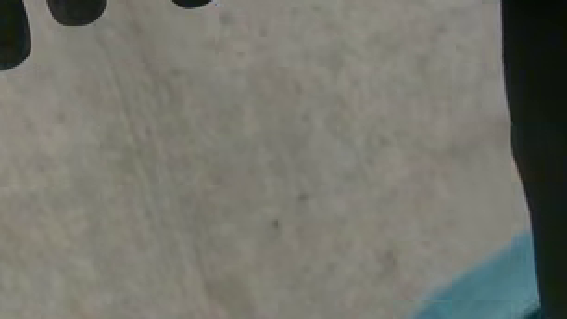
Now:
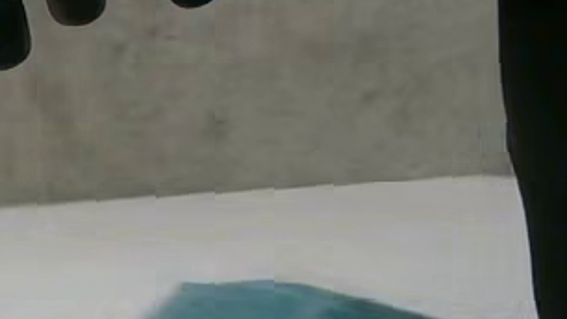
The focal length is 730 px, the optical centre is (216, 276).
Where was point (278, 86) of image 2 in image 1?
[436, 201]
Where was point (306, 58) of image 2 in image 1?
[454, 165]
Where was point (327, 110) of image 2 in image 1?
[490, 205]
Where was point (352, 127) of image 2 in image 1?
[521, 212]
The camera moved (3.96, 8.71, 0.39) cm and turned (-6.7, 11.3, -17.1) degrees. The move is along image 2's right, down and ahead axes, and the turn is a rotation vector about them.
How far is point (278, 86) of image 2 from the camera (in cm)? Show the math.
Same point in image 1: (436, 201)
Lens distortion: small
With the camera's turn undone = (436, 201) rotated by (6.7, -11.3, 17.1) degrees = (314, 165)
Shift in y = 165 − 86 = 79 px
Pixels from centre = 165 − 276 = -111 px
Depth = (focal length × move down − pixels from centre × move ahead) / shift = (730 × 8.71 − (-111) × 0.39) / 79 = (6358.3 − (-43.29)) / 79 = 6401.59 / 79 = 81.0 cm
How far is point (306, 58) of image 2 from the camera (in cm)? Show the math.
Same point in image 1: (454, 165)
Lens distortion: small
With the camera's turn undone = (454, 165) rotated by (6.7, -11.3, 17.1) degrees = (341, 137)
Shift in y = 137 − 58 = 79 px
Pixels from centre = 137 − 276 = -139 px
Depth = (focal length × move down − pixels from centre × move ahead) / shift = (730 × 8.71 − (-139) × 0.39) / 79 = (6358.3 − (-54.21)) / 79 = 6412.51 / 79 = 81.2 cm
